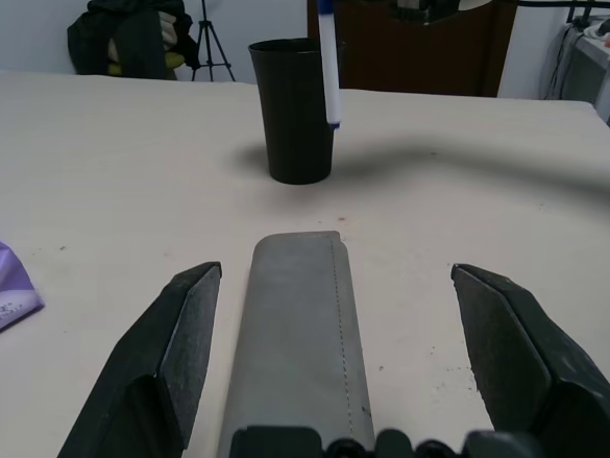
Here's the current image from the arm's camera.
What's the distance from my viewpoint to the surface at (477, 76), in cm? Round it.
196
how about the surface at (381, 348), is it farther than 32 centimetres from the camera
no
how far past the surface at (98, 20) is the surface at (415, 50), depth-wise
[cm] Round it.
50
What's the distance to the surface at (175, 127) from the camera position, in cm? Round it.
53
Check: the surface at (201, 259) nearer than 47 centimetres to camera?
yes
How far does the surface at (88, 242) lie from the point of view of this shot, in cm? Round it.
31
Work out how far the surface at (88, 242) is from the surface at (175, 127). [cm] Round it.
27
